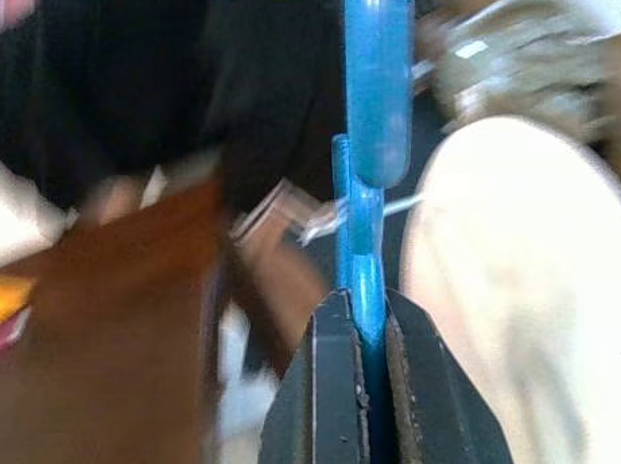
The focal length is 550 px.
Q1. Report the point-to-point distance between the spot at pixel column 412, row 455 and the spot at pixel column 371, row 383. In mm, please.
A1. Around 18 mm

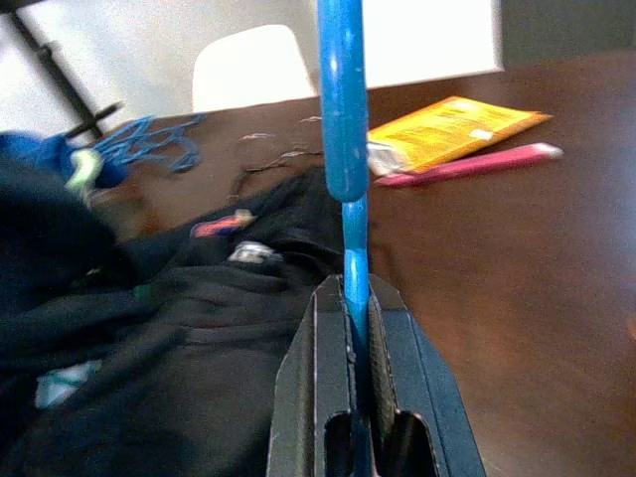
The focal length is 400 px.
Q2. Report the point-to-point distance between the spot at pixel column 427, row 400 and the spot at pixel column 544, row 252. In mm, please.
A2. Around 212 mm

